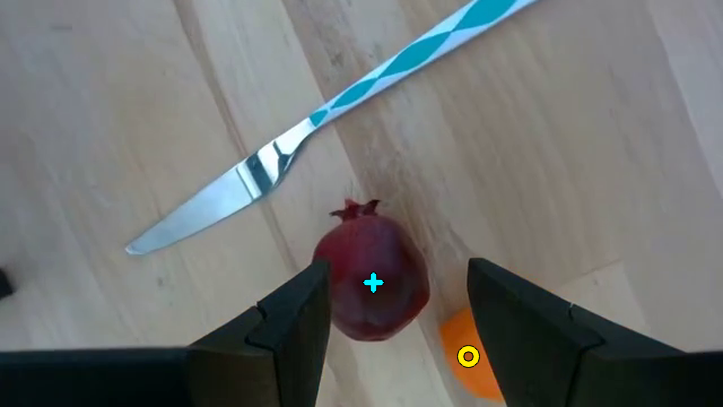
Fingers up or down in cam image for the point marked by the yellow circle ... down
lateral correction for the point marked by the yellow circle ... right
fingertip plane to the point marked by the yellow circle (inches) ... 1
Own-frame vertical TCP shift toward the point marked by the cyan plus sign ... down
